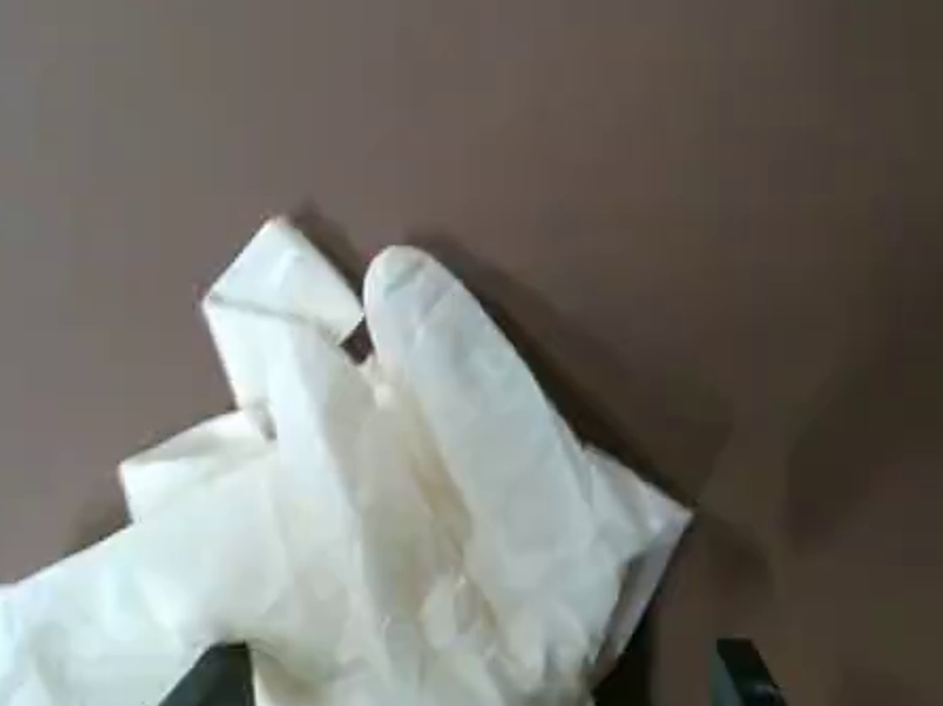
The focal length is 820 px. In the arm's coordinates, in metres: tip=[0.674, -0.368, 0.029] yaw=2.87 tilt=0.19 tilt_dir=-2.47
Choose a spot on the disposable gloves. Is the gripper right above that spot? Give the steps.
Disposable gloves: at (426, 556)
Where the gripper would land: (488, 653)
Gap right in the picture ≈ -0.012 m
Gap up in the picture ≈ 0.017 m
Picture right, in the arm's axes = (cos(yaw), sin(yaw)) = (cos(2.87), sin(2.87)) = (-0.963, 0.268)
Picture up, in the arm's axes = (-sin(yaw), cos(yaw)) = (-0.268, -0.963)
Move = gap right × picture right + gap up × picture up = -0.012 × (-0.963, 0.268) + 0.017 × (-0.268, -0.963) = (0.007, -0.020) m
New position = tip + move = (0.674, -0.368) + (0.007, -0.020) = (0.681, -0.388) m
Distance to move = √(0.007² + (-0.020)²) = 0.021 m
Lined up (within 0.02 m)? 0.021 ≥ 0.02, so no
